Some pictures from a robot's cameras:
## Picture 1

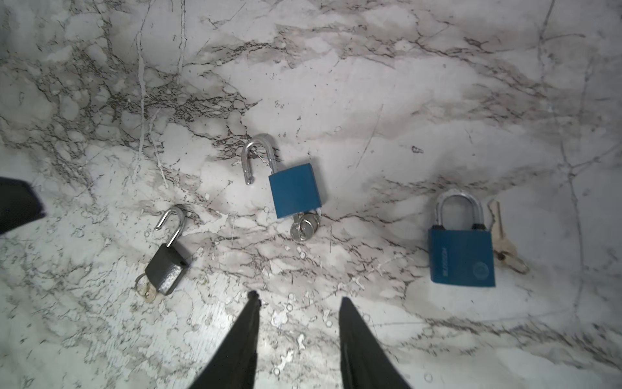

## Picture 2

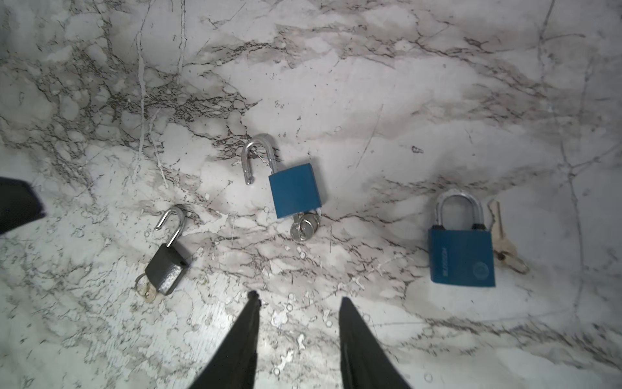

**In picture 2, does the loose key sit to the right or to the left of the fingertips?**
right

